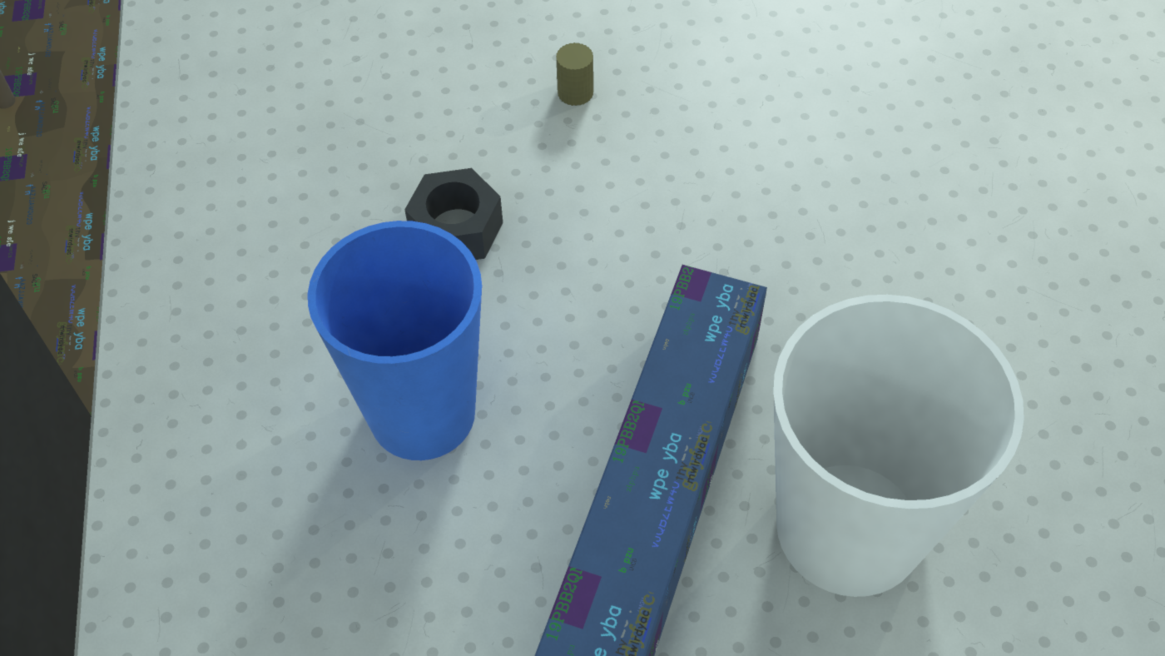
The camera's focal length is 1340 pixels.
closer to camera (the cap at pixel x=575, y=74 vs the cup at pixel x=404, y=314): cup
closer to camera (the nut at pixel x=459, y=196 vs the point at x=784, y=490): point at x=784, y=490
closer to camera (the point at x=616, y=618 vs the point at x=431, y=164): point at x=616, y=618
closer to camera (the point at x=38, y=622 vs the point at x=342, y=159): point at x=342, y=159
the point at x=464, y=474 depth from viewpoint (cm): 56.2
